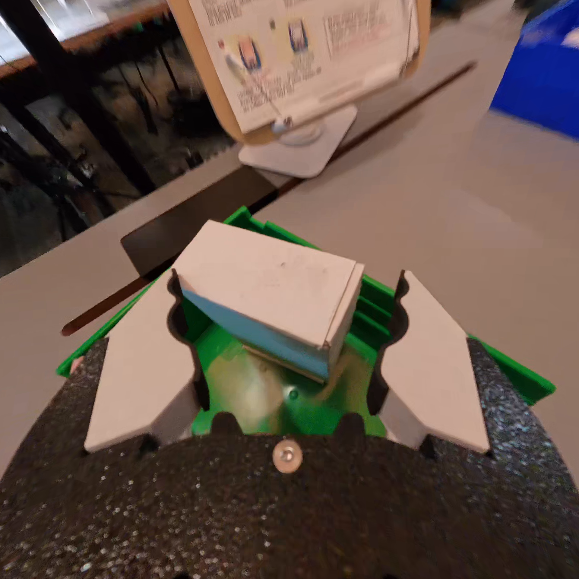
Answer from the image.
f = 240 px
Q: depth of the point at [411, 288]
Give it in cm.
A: The point at [411, 288] is at a depth of 11.0 centimetres.
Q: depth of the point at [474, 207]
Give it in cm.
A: The point at [474, 207] is at a depth of 34.9 centimetres.
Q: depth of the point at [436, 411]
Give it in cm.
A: The point at [436, 411] is at a depth of 6.2 centimetres.
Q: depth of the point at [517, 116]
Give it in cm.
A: The point at [517, 116] is at a depth of 42.3 centimetres.
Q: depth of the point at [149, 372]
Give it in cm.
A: The point at [149, 372] is at a depth of 7.1 centimetres.
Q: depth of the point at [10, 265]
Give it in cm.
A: The point at [10, 265] is at a depth of 139.6 centimetres.
